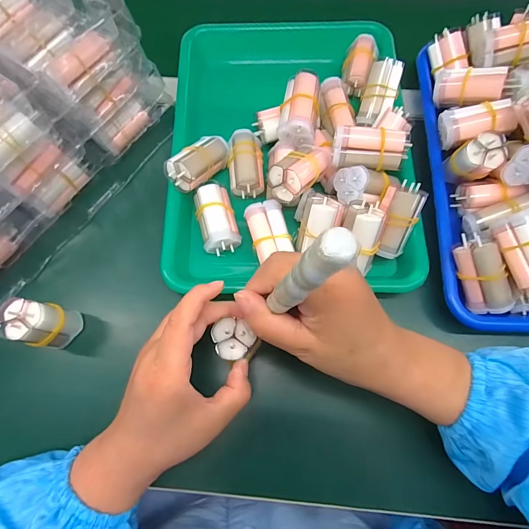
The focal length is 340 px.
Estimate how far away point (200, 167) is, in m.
0.33
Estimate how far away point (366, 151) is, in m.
0.30
